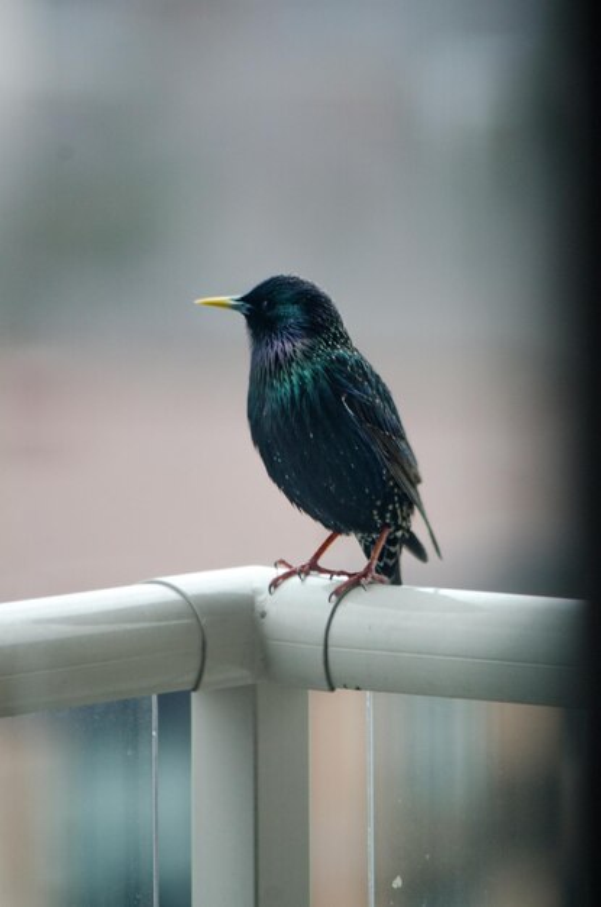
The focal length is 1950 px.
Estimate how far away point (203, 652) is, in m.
1.034
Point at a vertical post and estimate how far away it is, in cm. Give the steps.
Position in the image: (249, 797)
Edge pixels: (249, 687), (252, 904)
Apparent size = sqrt((252 - 249)**2 + (904 - 687)**2) = 217 px
Physical size ~ 11.5 cm
Distance = focal length * physical size / apparent size = 1950 * 11.5 / 217 = 103.3 cm
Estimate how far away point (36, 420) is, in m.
1.043
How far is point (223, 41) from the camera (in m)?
1.053
